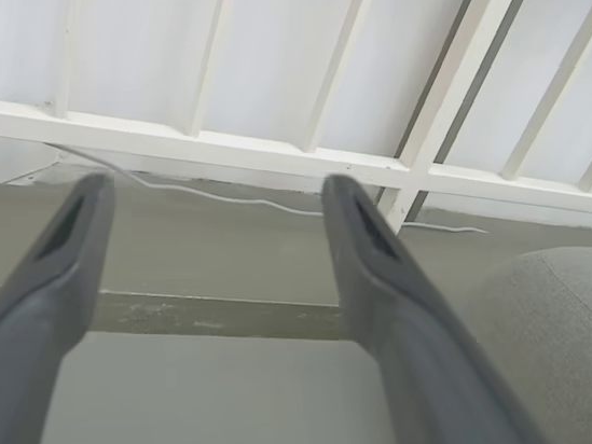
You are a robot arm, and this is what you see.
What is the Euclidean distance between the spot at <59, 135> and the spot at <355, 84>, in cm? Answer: 60.7
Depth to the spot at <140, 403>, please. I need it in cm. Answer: 64.8
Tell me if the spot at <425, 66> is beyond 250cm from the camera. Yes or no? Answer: No.
